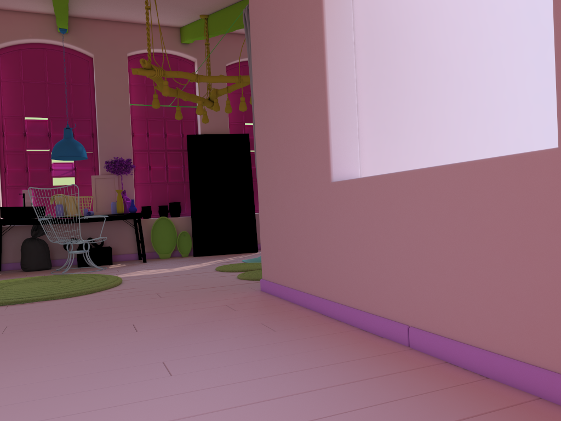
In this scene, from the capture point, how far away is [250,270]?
6.07 metres

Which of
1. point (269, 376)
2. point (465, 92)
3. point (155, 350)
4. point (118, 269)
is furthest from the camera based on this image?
point (118, 269)

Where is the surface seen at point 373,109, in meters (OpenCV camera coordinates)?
(0.67, -0.76, 3.50)

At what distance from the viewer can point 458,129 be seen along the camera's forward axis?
3801 mm

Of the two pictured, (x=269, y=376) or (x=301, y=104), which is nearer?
(x=269, y=376)

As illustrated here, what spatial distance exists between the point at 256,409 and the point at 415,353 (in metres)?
0.98

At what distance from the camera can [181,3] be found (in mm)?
6160

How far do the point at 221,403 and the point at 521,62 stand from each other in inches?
146

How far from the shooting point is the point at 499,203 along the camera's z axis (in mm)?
1983

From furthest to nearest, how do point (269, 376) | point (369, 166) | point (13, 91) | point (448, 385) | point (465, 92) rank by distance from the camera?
point (13, 91) → point (465, 92) → point (369, 166) → point (269, 376) → point (448, 385)

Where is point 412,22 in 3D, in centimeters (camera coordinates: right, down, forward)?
(99, -145, 363)

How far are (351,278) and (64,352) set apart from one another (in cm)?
176

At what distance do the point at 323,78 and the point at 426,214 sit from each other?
4.44 ft

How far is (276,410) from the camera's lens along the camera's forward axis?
184cm

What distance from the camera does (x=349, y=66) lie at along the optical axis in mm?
3330

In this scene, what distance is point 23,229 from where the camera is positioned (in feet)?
25.6

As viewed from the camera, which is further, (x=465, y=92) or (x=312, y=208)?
(x=465, y=92)

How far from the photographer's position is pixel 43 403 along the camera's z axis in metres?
2.01

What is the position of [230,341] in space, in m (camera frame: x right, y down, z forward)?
(-0.29, 0.73, 2.85)

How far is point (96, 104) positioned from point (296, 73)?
5.66 m

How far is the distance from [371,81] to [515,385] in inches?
89.6

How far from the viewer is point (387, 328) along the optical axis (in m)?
2.72

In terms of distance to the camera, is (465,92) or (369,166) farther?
(465,92)
